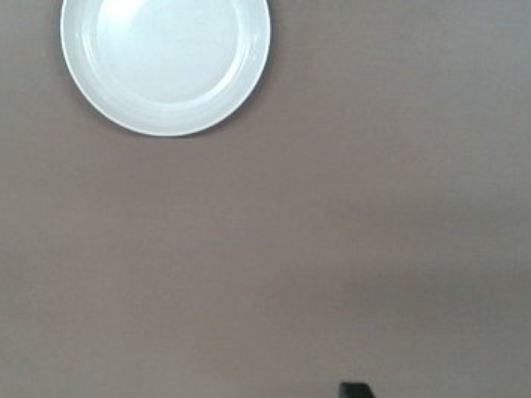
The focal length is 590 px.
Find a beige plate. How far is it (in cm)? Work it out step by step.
Location: (165, 27)
Edges: (59, 29), (272, 29)
Apparent span = 272 - 59 = 213 px
Physical span ≈ 20.3 cm
Distance from the camera = focal length * physical span / apparent span = 590 * 20.3 / 213 = 56.2 cm
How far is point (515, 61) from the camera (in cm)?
57.8
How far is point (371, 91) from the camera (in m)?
0.586
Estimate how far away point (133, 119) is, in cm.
58.0
